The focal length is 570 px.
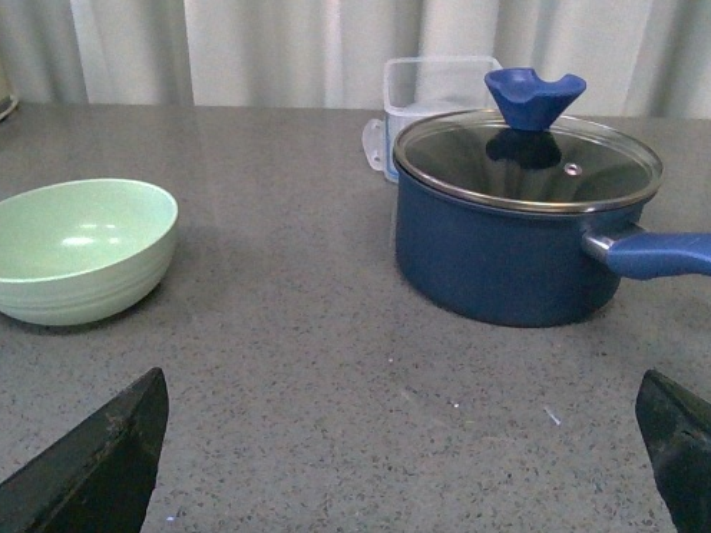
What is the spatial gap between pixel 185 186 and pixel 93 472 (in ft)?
1.644

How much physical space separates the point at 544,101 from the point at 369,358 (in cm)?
18.6

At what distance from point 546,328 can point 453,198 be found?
109 millimetres

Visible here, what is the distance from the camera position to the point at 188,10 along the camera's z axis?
70.6cm

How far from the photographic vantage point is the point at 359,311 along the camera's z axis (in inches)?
14.95

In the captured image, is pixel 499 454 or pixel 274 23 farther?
pixel 274 23

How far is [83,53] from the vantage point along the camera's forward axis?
74.8cm

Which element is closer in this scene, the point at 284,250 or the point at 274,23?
the point at 284,250

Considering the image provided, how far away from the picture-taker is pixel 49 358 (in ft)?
1.101

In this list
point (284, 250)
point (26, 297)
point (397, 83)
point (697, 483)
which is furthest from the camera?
point (397, 83)

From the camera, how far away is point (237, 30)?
0.720m

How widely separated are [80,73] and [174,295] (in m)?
0.541

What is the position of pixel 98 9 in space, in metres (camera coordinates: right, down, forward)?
(-0.328, -0.329, 0.711)

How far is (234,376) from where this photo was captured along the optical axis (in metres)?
0.326

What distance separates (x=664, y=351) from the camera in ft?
1.144

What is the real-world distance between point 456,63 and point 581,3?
0.160 metres

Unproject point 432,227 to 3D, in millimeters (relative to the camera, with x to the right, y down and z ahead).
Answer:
(48, -25, 357)

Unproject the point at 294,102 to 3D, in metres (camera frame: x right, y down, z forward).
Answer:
(-0.084, -0.227, 0.782)

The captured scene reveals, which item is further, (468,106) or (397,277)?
(468,106)

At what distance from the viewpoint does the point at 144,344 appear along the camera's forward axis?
1.142ft

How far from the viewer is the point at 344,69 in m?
0.735

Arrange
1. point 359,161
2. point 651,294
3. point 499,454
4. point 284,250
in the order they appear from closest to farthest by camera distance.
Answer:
1. point 499,454
2. point 651,294
3. point 284,250
4. point 359,161

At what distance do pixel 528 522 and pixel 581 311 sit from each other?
0.156 m
